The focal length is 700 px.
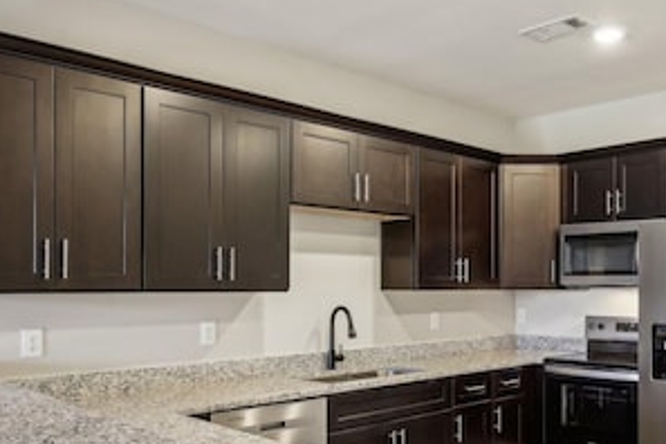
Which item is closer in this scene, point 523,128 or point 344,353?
point 344,353

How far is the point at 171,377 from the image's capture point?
3.49 meters

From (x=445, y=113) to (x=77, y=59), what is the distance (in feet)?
8.72

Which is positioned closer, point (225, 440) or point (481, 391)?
point (225, 440)

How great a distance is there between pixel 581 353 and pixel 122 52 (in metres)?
3.49

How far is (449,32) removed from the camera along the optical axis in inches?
145

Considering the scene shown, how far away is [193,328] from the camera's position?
3.63 metres

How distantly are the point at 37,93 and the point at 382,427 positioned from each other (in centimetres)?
218

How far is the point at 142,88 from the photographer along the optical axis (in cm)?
323

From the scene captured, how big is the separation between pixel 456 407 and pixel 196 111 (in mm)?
2165

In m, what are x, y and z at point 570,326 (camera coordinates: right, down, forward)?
(1.76, 0.77, 4.91)

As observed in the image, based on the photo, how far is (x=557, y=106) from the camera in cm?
506

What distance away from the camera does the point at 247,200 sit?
11.5 ft

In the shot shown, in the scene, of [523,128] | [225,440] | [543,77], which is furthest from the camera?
[523,128]

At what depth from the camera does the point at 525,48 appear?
385 centimetres

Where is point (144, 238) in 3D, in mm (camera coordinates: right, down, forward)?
(-784, 82, 3175)

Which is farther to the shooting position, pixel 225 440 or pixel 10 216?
pixel 10 216

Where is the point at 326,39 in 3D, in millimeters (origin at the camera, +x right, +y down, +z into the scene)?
(-10, -971, 3878)

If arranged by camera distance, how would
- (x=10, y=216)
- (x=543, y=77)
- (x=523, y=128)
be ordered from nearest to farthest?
(x=10, y=216) → (x=543, y=77) → (x=523, y=128)

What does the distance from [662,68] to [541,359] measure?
6.58 feet

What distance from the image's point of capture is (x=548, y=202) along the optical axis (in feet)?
15.6

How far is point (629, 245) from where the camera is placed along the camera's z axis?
4.36 m

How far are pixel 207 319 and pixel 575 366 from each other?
2298 mm
